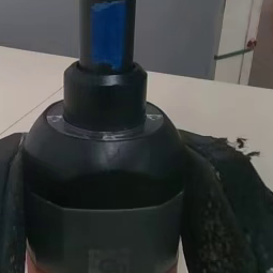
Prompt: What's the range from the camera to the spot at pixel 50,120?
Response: 3.2 inches.

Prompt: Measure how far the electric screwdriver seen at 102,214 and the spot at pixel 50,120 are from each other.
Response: 0.8 inches.

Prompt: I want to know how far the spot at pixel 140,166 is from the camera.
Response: 3.0 inches.

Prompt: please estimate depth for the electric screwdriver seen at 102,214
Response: 3.0 inches.

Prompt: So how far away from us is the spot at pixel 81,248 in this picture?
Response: 3.1 inches.

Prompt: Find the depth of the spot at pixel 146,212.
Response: 3.1 inches.

